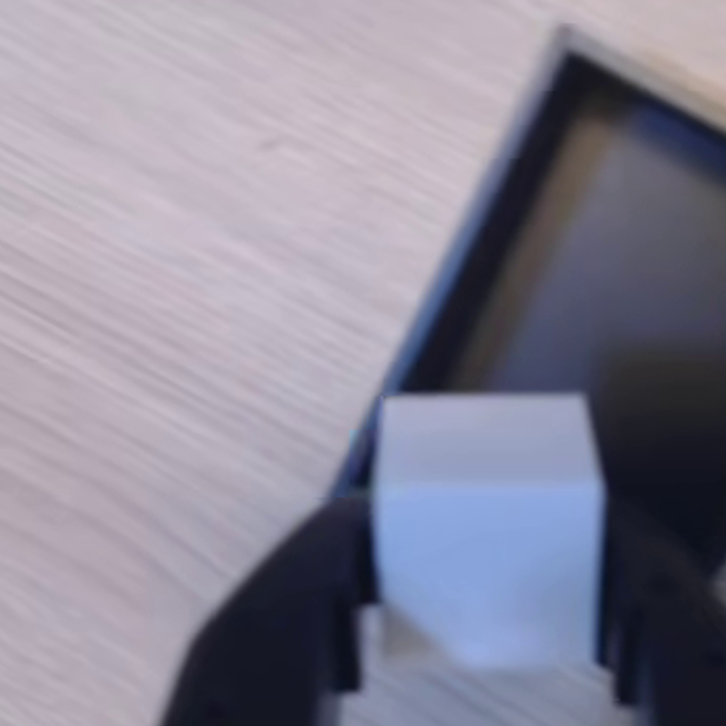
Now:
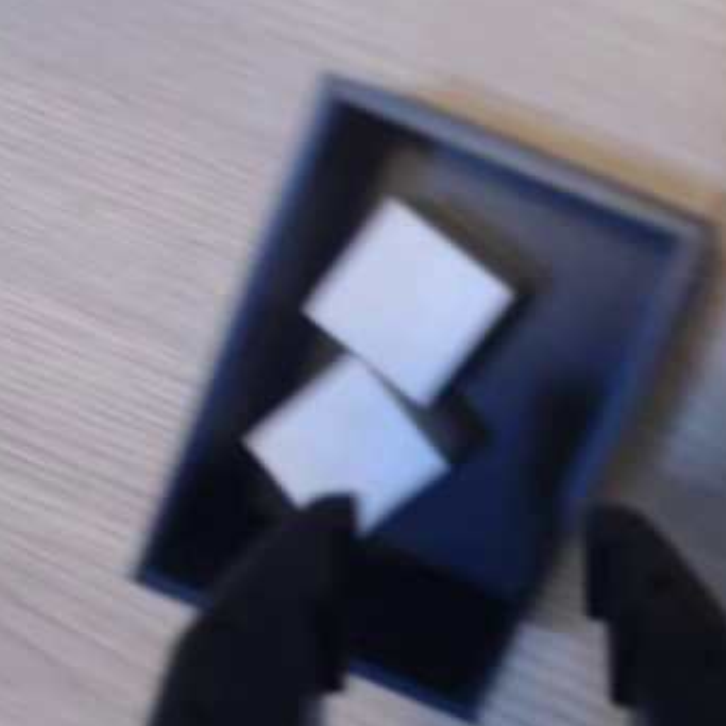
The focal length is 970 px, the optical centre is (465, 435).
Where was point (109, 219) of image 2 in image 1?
[291, 156]
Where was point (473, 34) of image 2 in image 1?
[670, 13]
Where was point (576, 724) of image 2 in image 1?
hidden
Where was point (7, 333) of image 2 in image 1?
[171, 262]
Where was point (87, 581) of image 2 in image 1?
[231, 518]
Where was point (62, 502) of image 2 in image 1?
[213, 437]
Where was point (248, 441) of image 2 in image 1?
moved
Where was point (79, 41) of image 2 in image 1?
out of view
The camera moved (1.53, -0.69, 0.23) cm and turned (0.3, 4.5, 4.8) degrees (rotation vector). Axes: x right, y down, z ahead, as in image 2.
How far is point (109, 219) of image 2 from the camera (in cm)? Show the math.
In image 1: (291, 156)
Lens distortion: too large to triangulate
Depth by eye ≈ 15.6 cm
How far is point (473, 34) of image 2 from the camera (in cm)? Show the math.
In image 1: (670, 13)
Lens distortion: too large to triangulate
Depth by eye ≈ 14.5 cm
